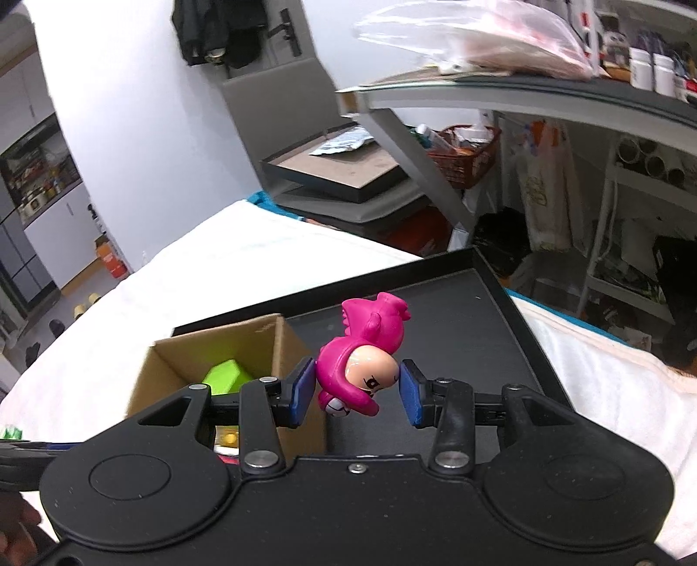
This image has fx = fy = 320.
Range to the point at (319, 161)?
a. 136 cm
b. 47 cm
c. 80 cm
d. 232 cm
c. 80 cm
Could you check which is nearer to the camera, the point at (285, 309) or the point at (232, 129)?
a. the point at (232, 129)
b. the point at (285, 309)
b. the point at (285, 309)
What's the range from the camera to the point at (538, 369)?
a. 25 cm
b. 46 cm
a. 25 cm
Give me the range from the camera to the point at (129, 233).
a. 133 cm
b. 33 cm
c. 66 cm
a. 133 cm
